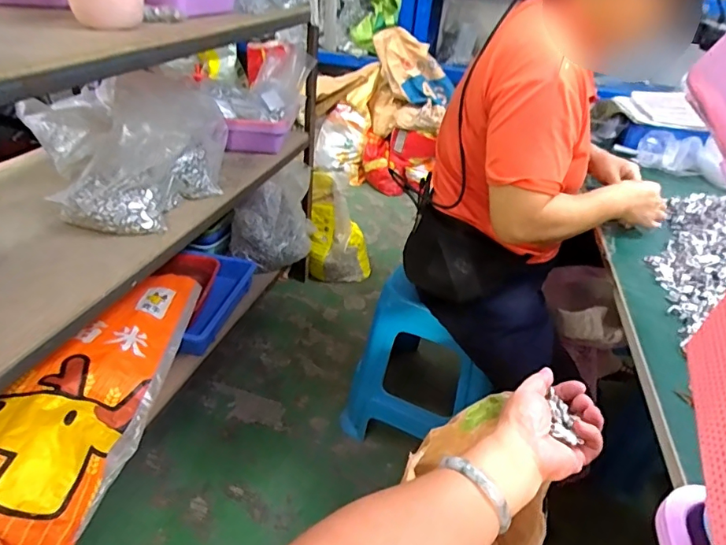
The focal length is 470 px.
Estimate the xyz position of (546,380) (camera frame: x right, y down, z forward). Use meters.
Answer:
(0.180, 0.105, 0.459)

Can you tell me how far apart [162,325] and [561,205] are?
3.083 feet

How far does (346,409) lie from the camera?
1.32 metres

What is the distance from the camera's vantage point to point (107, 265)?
2.979ft

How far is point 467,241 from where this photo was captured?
2.850 feet

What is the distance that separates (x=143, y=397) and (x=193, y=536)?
14.16 inches

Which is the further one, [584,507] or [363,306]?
[363,306]

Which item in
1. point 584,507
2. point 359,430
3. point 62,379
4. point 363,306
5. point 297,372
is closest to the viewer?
point 62,379

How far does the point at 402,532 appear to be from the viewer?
1.052ft

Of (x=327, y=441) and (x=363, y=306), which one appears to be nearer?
(x=327, y=441)

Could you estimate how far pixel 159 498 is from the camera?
114.5cm

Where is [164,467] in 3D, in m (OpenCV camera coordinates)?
(-0.517, 0.507, 1.217)

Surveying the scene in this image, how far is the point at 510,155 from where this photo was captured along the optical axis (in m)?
0.74

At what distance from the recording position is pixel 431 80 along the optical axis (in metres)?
2.46

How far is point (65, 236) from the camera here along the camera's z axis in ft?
3.18

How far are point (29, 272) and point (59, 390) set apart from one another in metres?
0.24

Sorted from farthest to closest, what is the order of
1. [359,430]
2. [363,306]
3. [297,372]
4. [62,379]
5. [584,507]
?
[363,306]
[297,372]
[359,430]
[584,507]
[62,379]

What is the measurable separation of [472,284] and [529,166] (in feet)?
0.77

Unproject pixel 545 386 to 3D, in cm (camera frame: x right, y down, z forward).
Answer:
(17.6, 11.0, 45.3)

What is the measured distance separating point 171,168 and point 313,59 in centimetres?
63.3

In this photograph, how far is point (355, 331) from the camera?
169.1 centimetres

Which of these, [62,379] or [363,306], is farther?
[363,306]

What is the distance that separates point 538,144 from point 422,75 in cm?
190.8
